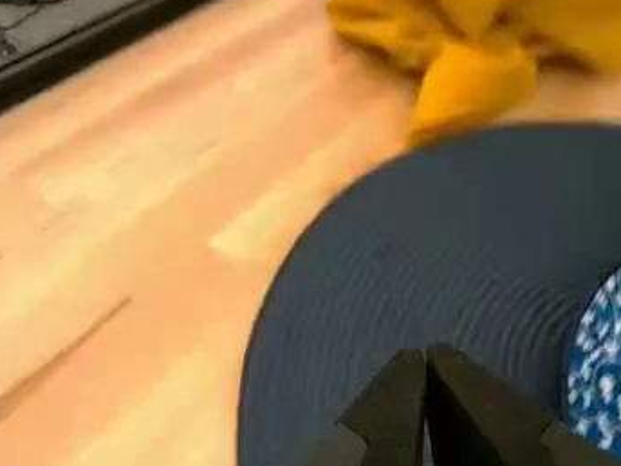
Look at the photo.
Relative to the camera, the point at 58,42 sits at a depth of 42.8 cm.
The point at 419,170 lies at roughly 34.4 cm from the camera.
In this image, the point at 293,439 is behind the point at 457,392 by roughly 16.1 cm.
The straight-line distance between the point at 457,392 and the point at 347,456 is 2.4 cm.
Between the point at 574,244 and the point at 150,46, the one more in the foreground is the point at 574,244.
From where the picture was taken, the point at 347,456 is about 6.3 cm away.
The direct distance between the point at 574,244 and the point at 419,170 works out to 9.8 cm.
